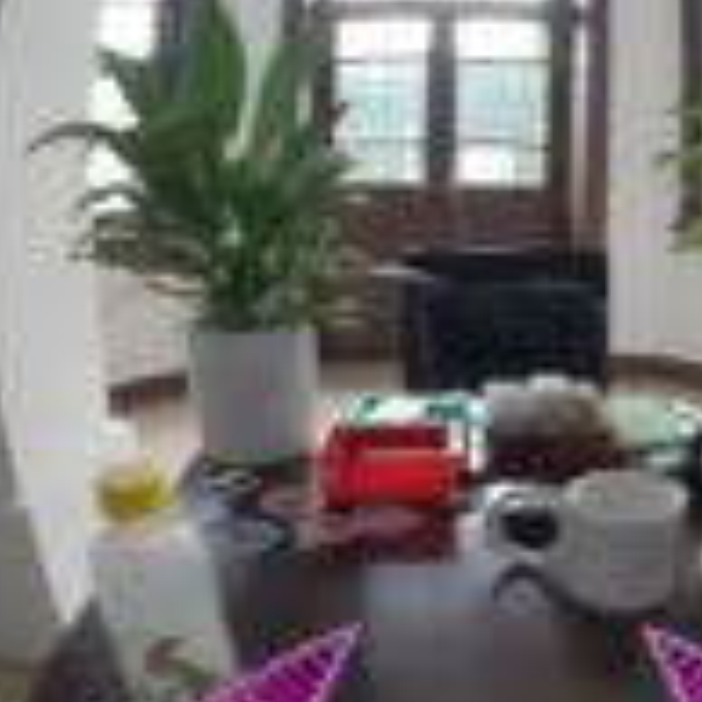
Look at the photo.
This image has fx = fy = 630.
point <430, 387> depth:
120 centimeters
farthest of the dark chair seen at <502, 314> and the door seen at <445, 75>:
The door
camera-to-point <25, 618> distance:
136 centimeters
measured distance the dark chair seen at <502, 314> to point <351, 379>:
261 centimeters
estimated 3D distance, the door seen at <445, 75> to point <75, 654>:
378 centimeters
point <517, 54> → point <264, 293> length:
348 centimeters
